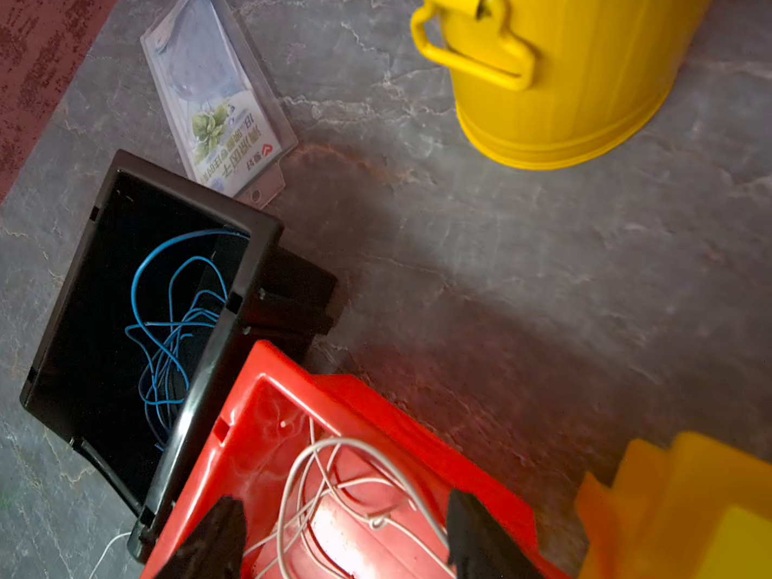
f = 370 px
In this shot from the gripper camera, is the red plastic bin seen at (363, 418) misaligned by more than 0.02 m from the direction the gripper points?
No
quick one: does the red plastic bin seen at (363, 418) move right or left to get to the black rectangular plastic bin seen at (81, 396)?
Left
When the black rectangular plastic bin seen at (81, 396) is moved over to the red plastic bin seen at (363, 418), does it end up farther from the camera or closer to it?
Closer
